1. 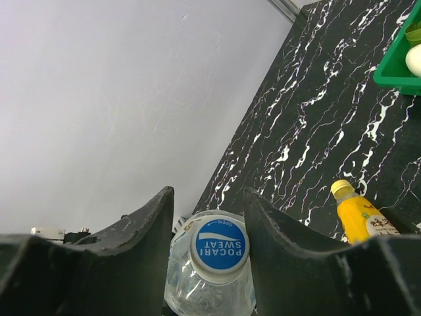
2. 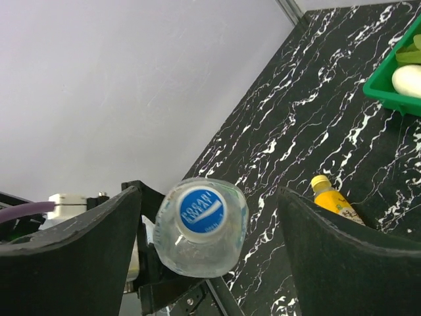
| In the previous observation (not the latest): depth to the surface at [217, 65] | 744 mm |
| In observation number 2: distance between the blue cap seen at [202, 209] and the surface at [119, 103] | 650 mm |
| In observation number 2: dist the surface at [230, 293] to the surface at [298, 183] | 259 mm |
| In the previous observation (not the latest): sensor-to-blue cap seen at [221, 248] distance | 122 mm |
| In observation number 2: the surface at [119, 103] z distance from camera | 711 mm |
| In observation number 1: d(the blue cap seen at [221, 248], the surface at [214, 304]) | 41 mm |
